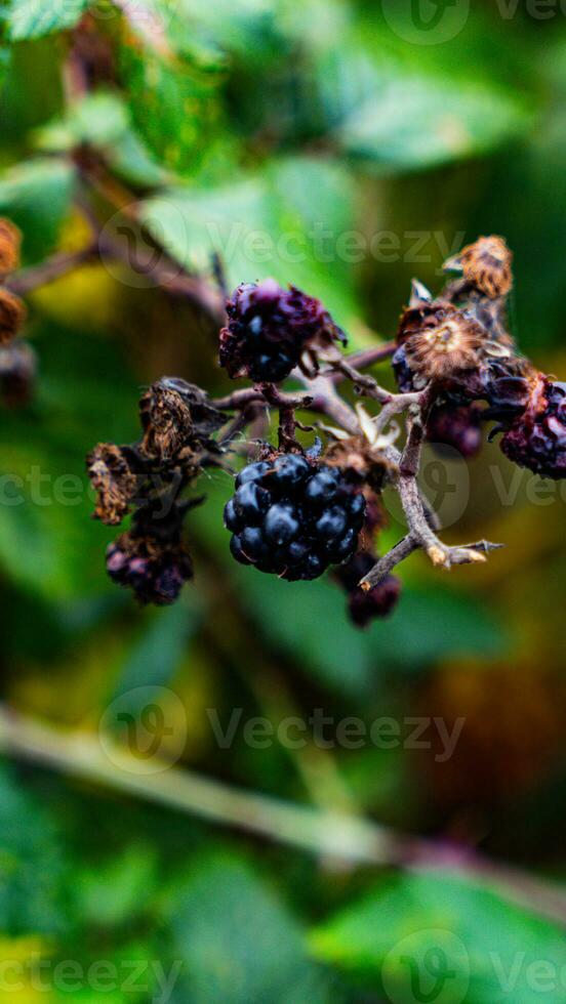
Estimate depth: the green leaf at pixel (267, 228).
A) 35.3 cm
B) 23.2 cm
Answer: B)
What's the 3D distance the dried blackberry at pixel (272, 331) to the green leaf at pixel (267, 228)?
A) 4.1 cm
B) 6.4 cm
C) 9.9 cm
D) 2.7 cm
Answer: B)
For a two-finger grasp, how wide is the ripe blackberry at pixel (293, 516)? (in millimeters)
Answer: 16 mm
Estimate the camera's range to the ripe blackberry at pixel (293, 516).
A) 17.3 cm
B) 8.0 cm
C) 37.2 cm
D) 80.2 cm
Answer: A)
